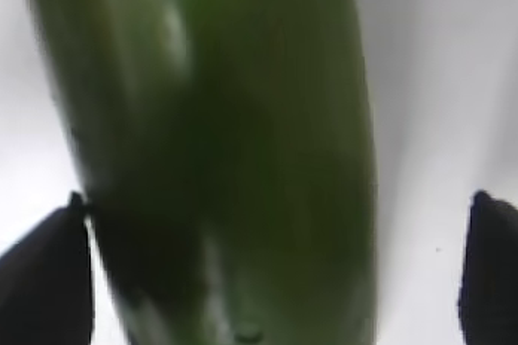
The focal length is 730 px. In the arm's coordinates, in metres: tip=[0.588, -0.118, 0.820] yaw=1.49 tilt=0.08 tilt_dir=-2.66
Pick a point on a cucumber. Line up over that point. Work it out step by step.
Cucumber: pixel (207, 69)
Going straight down, the gripper lands at: (277, 253)
Gap right in the image: about -0.009 m
Gap up in the image: about 0.036 m
Image right, in the arm's axes = (cos(yaw), sin(yaw)) = (cos(1.49), sin(1.49)) = (0.081, 0.997)
Image up, in the arm's axes = (-sin(yaw), cos(yaw)) = (-0.997, 0.081)
Move = gap right * image right + gap up * image up = -0.009 * (0.081, 0.997) + 0.036 * (-0.997, 0.081) = (-0.037, -0.006) m
Goal = tip + move = (0.588, -0.118) + (-0.037, -0.006) = (0.551, -0.124) m
Length of the move = sqrt((-0.037)^2 + (-0.006)^2) = 0.037 m
Already lined up (within 0.02 m)? 0.037 >= 0.02, so no
